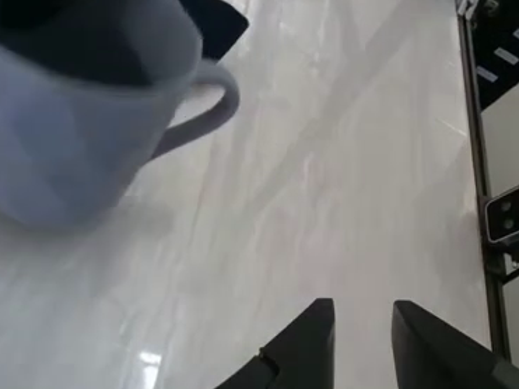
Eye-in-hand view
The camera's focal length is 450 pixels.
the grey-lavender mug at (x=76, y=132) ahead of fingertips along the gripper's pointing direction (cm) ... 7.6
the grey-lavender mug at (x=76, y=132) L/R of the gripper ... left
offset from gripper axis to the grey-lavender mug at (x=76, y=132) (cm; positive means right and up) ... [-10.4, 3.6]
